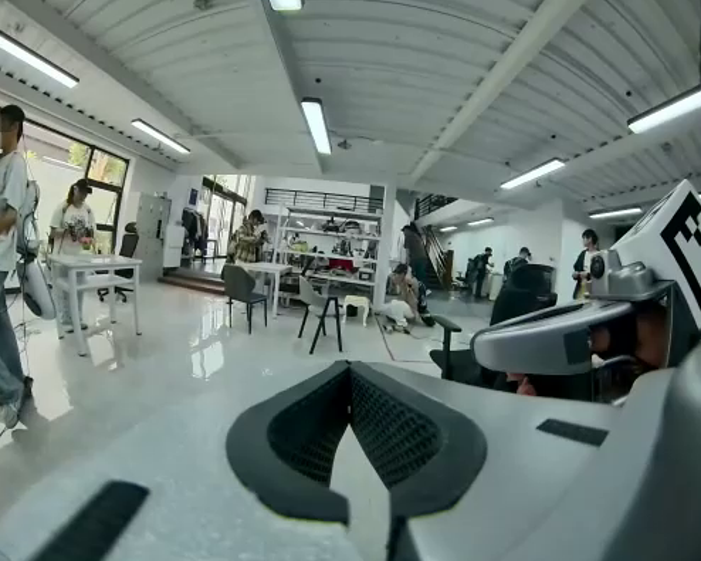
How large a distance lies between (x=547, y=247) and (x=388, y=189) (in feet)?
12.465

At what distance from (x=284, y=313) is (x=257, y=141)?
297.7 centimetres

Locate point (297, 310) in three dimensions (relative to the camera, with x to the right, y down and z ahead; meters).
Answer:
(-0.929, 0.532, 3.712)

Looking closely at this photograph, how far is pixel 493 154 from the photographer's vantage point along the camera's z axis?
2630mm

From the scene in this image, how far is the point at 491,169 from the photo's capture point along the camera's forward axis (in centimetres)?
313.1

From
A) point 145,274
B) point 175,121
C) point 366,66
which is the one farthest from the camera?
point 145,274

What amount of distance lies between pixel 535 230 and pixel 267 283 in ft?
19.808

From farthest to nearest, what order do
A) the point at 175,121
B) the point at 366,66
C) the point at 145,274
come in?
the point at 145,274
the point at 175,121
the point at 366,66

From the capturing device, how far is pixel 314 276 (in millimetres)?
3854

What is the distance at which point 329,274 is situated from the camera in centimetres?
397.3

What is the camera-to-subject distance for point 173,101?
5.784 feet

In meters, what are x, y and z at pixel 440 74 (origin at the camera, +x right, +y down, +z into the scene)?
(0.868, -1.905, 1.409)

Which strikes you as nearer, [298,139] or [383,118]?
[383,118]

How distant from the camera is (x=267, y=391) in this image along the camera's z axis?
149.7cm

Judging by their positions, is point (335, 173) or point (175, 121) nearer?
point (175, 121)

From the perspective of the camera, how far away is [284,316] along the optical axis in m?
3.316

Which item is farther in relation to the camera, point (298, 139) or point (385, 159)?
point (385, 159)

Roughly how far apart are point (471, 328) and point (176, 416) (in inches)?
159.70

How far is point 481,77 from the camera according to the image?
130.6cm

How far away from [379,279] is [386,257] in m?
0.435

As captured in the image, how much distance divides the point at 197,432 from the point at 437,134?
3.872 m

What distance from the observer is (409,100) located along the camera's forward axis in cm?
187.1

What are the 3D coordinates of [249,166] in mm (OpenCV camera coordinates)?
(-2228, -2454, 4038)
